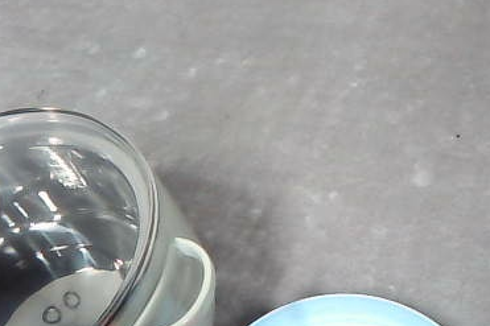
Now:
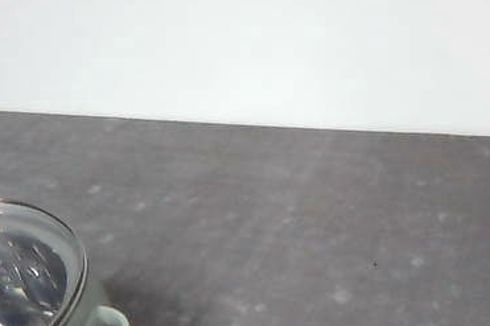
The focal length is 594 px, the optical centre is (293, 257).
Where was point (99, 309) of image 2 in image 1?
[177, 240]
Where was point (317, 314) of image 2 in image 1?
[396, 201]
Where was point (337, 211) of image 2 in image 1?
[412, 68]
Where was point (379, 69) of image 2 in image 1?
out of view
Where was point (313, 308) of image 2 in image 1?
[391, 193]
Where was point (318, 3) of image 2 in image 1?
out of view
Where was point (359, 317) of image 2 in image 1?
[443, 203]
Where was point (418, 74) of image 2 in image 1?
out of view
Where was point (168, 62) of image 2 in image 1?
out of view
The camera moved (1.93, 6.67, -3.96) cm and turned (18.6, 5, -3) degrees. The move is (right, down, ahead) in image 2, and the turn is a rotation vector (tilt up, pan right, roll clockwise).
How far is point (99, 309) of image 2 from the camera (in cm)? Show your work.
Match in image 1: (177, 240)
Lens distortion: small
With the camera's turn undone = (177, 240) rotated by (-18.6, -5, 3) degrees = (111, 432)
Shift in y = 432 − 309 = 123 px
Pixels from centre = 432 − 257 = 175 px
Depth = (focal length × move down − pixels from centre × move ahead) ÷ shift = (594 × 6.67 − 175 × (-3.96)) ÷ 123 = (3961.98 − (-693)) ÷ 123 = 4654.98 ÷ 123 = 37.8 cm
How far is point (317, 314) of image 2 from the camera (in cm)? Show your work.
Match in image 1: (396, 201)
Lens distortion: small
With the camera's turn undone = (396, 201) rotated by (-18.6, -5, 3) degrees = (342, 400)
Shift in y = 400 − 314 = 86 px
Pixels from centre = 400 − 257 = 143 px
Depth = (focal length × move down − pixels from centre × move ahead) ÷ shift = (594 × 6.67 − 143 × (-3.96)) ÷ 86 = (3961.98 − (-566.28)) ÷ 86 = 4528.26 ÷ 86 = 52.7 cm
